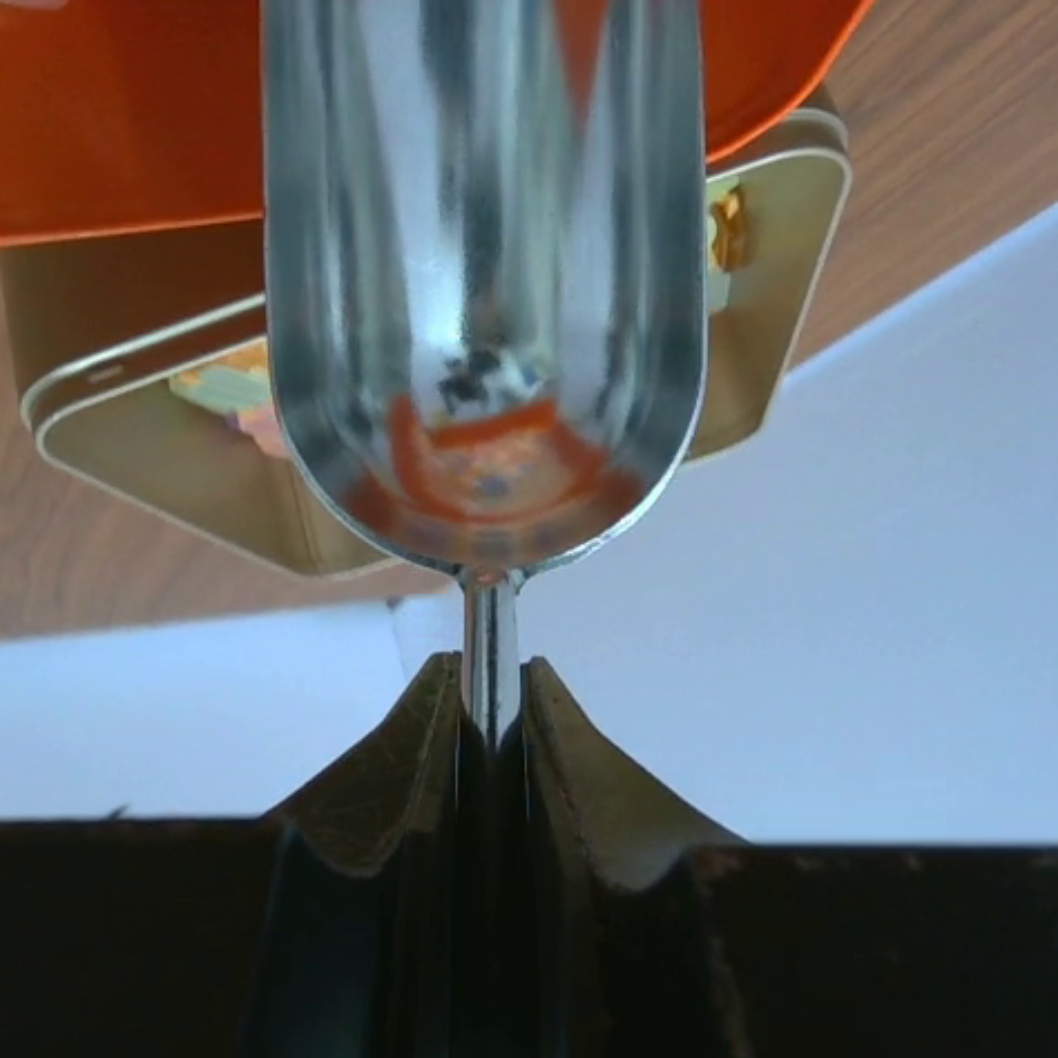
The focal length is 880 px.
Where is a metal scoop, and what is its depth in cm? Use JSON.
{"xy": [485, 222], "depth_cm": 11.2}
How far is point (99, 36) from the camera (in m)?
0.14
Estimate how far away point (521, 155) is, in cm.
11.0
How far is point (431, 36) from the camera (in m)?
0.11
